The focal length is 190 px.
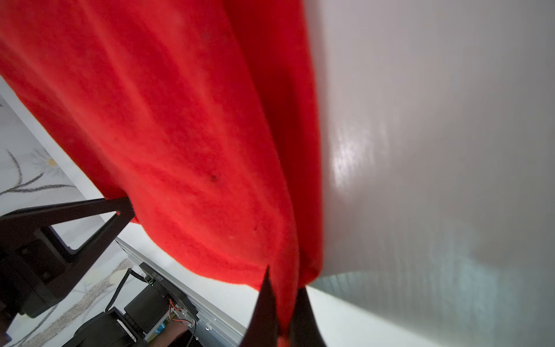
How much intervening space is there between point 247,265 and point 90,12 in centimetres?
11.5

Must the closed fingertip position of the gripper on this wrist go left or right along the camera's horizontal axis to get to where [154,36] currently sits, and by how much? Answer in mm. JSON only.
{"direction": "left", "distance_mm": 35}

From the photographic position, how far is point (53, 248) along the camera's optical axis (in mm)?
144

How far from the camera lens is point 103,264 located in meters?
0.598

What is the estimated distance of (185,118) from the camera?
0.062m

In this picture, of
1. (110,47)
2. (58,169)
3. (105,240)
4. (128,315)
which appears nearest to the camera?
(110,47)

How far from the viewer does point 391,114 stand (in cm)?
4.0

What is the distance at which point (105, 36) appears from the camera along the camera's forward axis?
0.199 feet

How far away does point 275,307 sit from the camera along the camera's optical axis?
0.229 feet

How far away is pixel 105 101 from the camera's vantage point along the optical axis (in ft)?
0.255

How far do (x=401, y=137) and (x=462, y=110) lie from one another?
0.034ft

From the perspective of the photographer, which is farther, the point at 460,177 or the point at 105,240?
the point at 105,240

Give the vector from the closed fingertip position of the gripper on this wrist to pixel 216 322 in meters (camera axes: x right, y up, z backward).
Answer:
(-0.090, -0.153, -0.184)

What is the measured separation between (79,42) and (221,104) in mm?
66

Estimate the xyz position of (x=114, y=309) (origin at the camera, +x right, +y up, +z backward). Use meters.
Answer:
(-0.304, -0.238, -0.359)

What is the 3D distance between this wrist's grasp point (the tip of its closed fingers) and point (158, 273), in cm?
40.2

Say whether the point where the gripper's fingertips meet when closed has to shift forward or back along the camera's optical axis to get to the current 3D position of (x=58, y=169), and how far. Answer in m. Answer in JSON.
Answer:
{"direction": "forward", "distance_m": 0.415}

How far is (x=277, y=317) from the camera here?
0.068 m

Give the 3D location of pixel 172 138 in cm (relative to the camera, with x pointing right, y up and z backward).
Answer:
(-3.7, 1.0, -6.8)

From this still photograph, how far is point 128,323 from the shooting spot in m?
0.355

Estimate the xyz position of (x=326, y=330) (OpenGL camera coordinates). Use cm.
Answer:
(2.9, -8.9, -11.6)

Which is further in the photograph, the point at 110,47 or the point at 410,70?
the point at 110,47

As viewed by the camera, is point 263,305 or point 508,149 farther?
point 263,305

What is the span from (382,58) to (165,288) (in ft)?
1.557

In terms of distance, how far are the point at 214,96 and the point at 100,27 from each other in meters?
0.046

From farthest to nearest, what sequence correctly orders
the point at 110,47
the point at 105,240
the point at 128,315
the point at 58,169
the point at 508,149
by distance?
the point at 58,169, the point at 128,315, the point at 105,240, the point at 110,47, the point at 508,149

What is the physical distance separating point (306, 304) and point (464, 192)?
0.058 m
